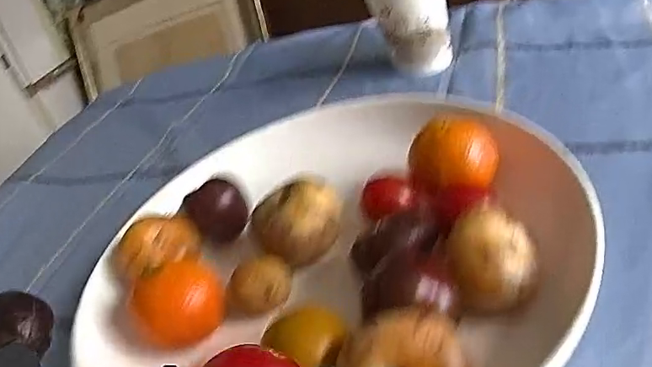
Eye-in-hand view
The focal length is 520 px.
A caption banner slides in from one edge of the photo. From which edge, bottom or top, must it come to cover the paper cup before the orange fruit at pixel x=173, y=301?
top
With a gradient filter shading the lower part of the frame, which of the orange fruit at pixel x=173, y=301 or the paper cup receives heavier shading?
the orange fruit
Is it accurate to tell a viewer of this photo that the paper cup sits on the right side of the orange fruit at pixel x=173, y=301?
yes
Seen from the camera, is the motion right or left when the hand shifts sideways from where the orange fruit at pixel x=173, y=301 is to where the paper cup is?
right
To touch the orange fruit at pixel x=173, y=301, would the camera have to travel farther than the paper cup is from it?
no
